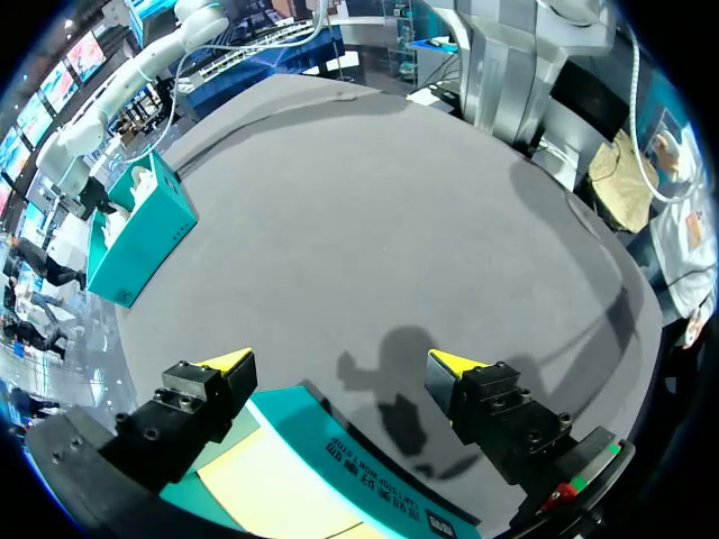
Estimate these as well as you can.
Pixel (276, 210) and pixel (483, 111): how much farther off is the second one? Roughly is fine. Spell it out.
One hundred seventy-three millimetres.
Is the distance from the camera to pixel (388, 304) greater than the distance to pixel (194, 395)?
Yes.
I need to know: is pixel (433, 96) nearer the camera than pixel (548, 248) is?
No.
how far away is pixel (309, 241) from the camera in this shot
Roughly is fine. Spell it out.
Three hundred seventy millimetres.
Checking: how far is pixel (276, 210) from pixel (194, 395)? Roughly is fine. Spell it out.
Three hundred eighty-eight millimetres.
